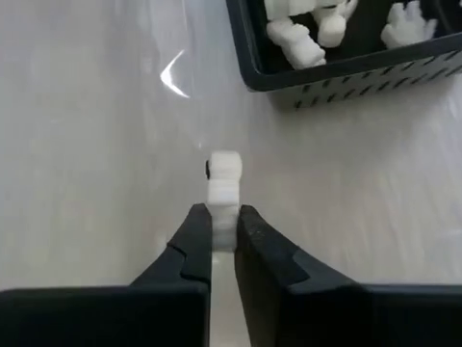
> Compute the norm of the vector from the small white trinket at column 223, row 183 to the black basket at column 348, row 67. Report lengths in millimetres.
around 52 millimetres
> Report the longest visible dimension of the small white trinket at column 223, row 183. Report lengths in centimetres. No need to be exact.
around 3 centimetres
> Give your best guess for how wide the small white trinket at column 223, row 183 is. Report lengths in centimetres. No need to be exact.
around 1 centimetre
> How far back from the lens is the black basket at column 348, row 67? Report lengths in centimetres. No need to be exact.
around 9 centimetres
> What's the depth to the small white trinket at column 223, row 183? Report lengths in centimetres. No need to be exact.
around 10 centimetres
